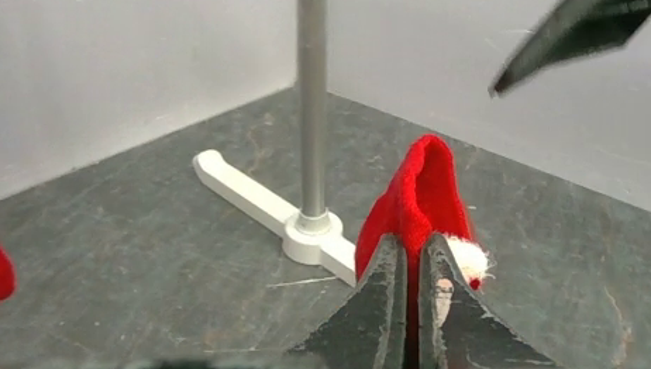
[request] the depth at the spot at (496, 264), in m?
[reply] 0.611 metres
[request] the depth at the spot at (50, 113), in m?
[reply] 0.709 metres
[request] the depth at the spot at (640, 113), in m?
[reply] 0.708 metres
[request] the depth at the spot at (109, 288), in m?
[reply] 0.561 metres
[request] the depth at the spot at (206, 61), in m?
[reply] 0.852 metres
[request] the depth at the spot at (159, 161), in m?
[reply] 0.754 metres
